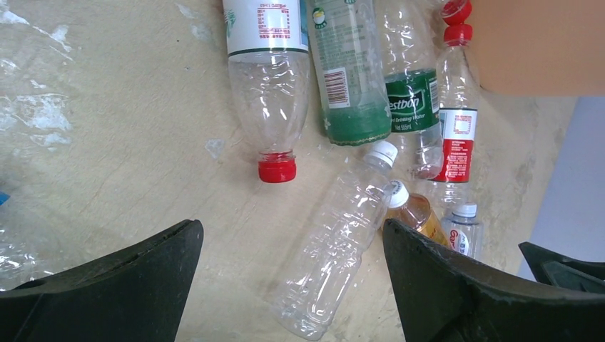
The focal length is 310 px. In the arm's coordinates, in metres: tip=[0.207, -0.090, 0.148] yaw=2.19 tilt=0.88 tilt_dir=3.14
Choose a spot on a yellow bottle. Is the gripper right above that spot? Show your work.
Yellow bottle: at (410, 209)
Going straight down, the gripper lands at: (202, 179)
Error right in the image ≈ 0.224 m
Error up in the image ≈ -0.051 m
Image right, in the arm's axes = (cos(yaw), sin(yaw)) = (cos(2.19), sin(2.19)) = (-0.580, 0.814)
Image up, in the arm's axes = (-sin(yaw), cos(yaw)) = (-0.814, -0.580)
Move = error right * image right + error up * image up = 0.224 * (-0.580, 0.814) + (-0.051) * (-0.814, -0.580) = (-0.088, 0.212) m
Target = tip + move = (0.207, -0.090) + (-0.088, 0.212) = (0.119, 0.122) m
Length of the move = sqrt((-0.088)^2 + 0.212^2) = 0.230 m
Lined up (within 0.02 m)? 0.230 >= 0.02, so no
